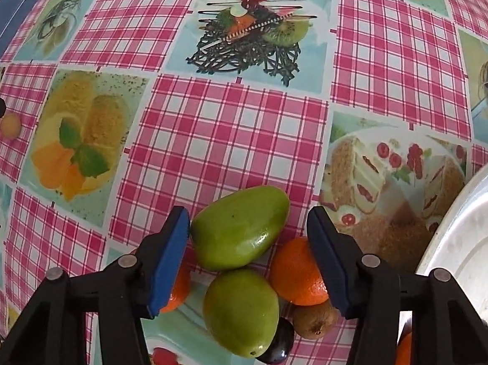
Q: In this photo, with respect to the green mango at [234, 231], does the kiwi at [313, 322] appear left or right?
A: Right
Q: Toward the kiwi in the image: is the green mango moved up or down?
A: Down
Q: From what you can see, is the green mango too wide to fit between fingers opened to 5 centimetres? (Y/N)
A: N
